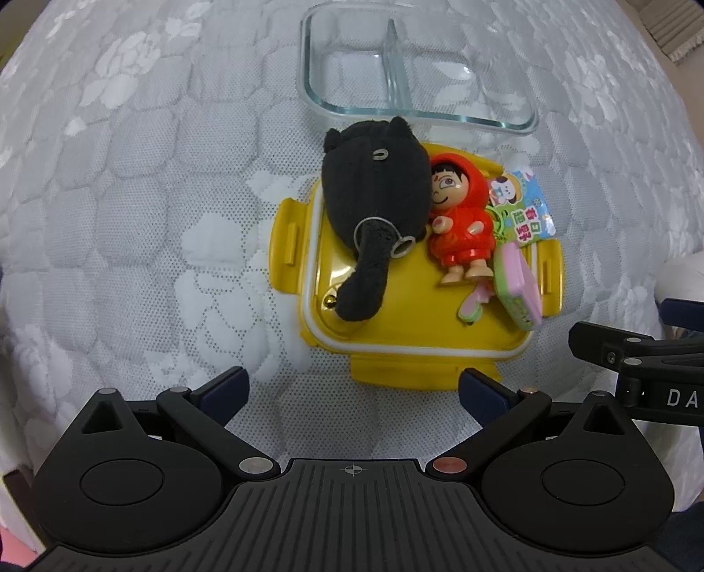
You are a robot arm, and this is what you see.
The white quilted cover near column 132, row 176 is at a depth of 231 millimeters.
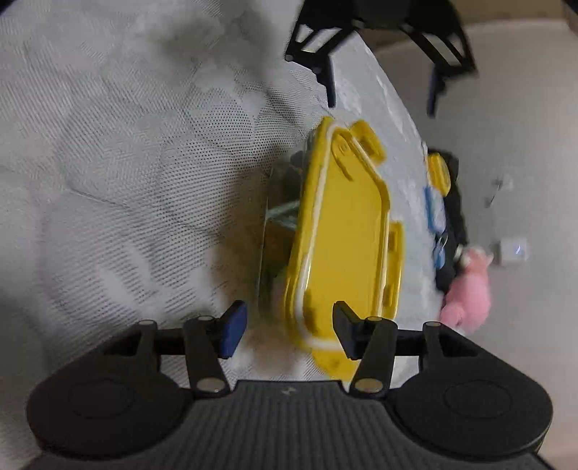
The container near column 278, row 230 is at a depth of 210 millimeters.
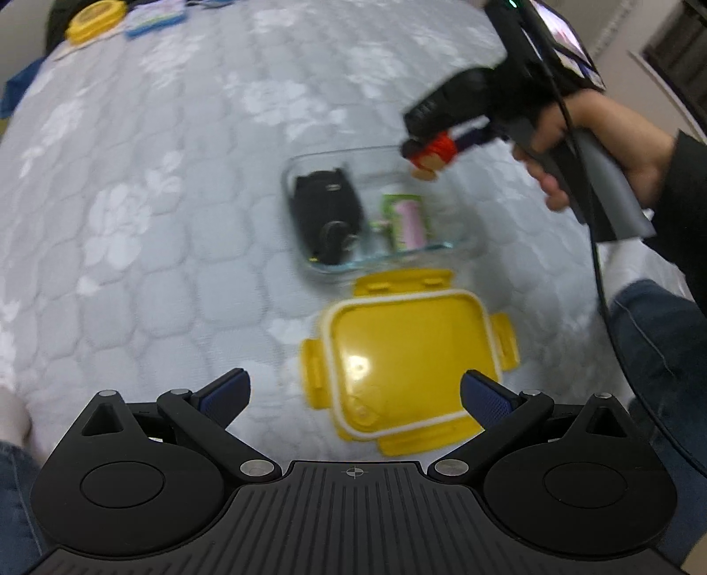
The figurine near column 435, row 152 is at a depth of 299 millimeters.
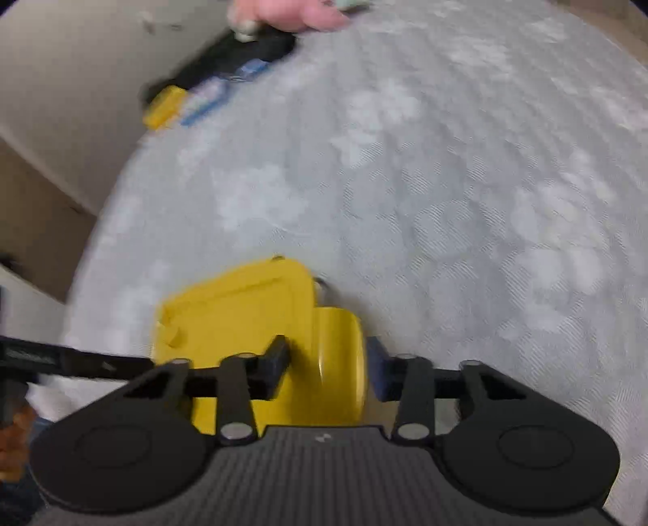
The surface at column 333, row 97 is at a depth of 460 millimeters.
